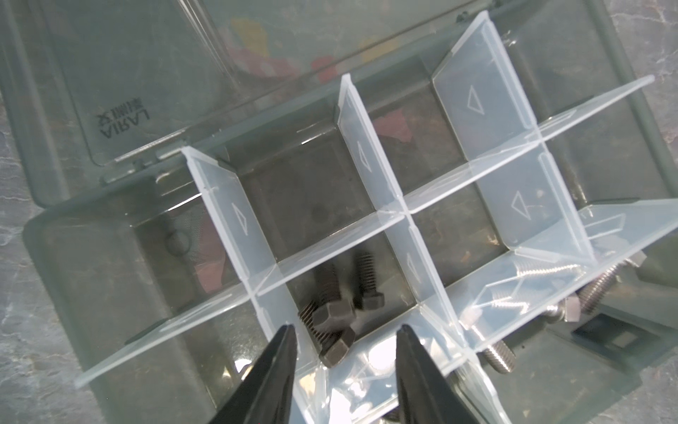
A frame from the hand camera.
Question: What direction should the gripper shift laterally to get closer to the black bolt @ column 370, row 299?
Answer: Right

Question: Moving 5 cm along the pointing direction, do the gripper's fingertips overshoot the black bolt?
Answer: Yes

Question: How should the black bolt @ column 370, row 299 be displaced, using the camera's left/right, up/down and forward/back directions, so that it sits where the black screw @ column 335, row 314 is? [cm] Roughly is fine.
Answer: Left: 2 cm, down: 1 cm and back: 1 cm

